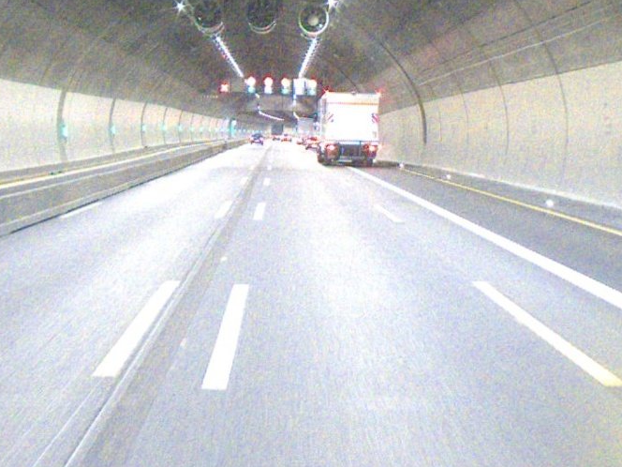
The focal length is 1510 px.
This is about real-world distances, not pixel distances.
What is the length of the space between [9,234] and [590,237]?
875 centimetres

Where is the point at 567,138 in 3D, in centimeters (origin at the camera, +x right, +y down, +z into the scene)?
(661, -234, 3890)

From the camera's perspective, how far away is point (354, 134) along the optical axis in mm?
71422

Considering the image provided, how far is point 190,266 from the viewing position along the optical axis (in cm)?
1727

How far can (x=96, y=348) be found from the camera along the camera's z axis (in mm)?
10787

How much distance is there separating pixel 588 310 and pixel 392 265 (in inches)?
178

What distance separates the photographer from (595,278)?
1662 cm

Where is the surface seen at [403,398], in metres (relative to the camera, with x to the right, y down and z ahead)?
(0.54, 0.91, 8.86)

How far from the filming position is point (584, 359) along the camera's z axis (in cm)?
1058

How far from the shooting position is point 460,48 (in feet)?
175

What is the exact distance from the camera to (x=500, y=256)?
63.7 ft

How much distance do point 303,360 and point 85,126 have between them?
213 ft

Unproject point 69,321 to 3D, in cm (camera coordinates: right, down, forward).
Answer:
(-194, 67, 1225)

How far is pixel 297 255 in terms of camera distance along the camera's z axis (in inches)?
750

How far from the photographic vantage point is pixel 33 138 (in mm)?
57955

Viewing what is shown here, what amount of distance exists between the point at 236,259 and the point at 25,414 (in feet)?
33.2
